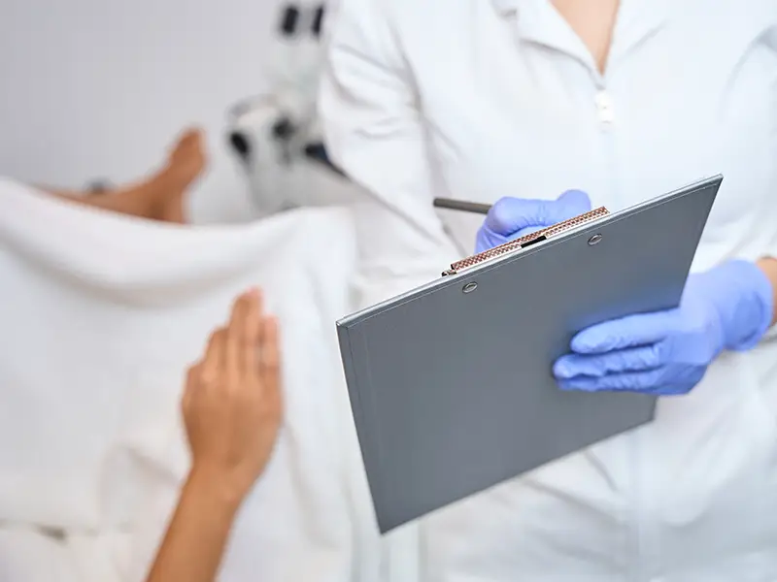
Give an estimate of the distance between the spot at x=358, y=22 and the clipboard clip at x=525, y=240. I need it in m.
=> About 0.252 meters
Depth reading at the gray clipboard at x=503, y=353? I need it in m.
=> About 0.924 meters
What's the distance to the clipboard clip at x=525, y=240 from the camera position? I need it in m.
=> About 0.859 meters
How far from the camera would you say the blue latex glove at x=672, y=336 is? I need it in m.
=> About 0.966 meters
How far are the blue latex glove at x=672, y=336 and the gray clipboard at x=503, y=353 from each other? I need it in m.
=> About 0.111 meters
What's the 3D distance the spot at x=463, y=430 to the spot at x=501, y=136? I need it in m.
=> About 0.190 meters
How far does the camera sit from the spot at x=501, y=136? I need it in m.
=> About 1.013 meters
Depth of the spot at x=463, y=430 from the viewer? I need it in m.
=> About 0.960 meters
